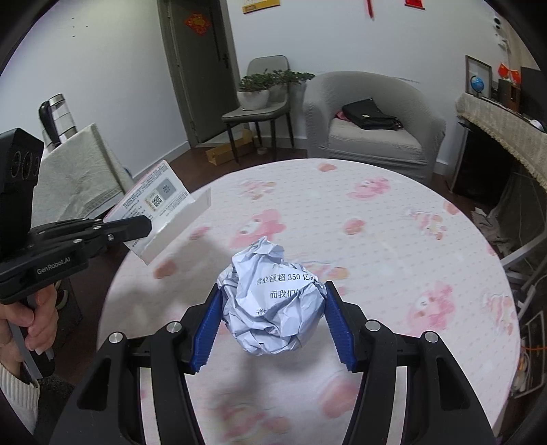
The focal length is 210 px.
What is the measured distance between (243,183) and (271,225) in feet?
0.379

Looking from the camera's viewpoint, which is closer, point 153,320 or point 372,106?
point 153,320

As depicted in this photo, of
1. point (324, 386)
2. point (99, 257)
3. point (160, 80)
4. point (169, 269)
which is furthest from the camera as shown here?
point (160, 80)

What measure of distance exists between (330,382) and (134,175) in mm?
2201

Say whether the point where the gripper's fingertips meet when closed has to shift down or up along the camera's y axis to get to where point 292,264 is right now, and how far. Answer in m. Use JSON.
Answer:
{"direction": "up", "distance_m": 0.020}

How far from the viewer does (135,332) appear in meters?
0.156

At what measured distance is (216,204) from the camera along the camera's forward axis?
29.2 cm

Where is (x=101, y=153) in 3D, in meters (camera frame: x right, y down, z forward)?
(-0.539, -0.243, 0.461)

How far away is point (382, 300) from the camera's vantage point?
0.510ft

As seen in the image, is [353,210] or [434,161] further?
[434,161]

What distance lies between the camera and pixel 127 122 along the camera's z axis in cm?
141.2

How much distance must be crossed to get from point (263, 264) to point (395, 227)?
18.4 cm

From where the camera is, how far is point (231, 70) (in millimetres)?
2200

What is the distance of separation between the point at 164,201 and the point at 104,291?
3.671 feet

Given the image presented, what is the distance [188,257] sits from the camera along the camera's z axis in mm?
224

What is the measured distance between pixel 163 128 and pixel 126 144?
0.475 metres

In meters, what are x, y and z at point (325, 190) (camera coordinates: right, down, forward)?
(0.073, -0.056, 0.282)

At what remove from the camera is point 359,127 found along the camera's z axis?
955 millimetres

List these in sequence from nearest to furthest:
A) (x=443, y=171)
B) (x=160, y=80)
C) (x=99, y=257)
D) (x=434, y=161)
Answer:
(x=434, y=161) → (x=99, y=257) → (x=443, y=171) → (x=160, y=80)

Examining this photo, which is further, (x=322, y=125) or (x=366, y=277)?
(x=322, y=125)

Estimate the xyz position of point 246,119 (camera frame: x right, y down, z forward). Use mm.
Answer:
(-169, -705, 1199)

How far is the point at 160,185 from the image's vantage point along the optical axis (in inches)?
6.21

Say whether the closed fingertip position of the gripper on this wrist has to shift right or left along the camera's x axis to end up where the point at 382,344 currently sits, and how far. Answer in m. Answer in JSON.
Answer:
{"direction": "right", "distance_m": 0.039}

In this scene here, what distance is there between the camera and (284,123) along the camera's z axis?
156.3 cm

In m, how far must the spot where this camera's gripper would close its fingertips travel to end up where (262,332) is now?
0.040

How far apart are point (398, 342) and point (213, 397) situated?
0.434 ft

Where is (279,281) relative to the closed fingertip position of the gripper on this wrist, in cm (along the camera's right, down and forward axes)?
(0.2, -1.3, -3.4)
